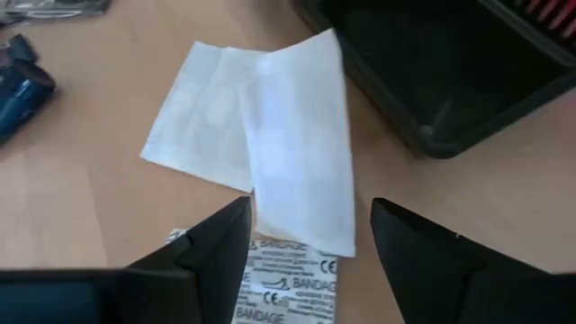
### Looking at this photo, what's the depth of the printed bandage packet seen at x=288, y=279 (cm)?
13.8

### Looking at this photo, what's the depth of the white paper packet seen at x=269, y=171 (cm)?
14.6

### Looking at this photo, what's the depth of pixel x=273, y=31 (cm)?
19.6

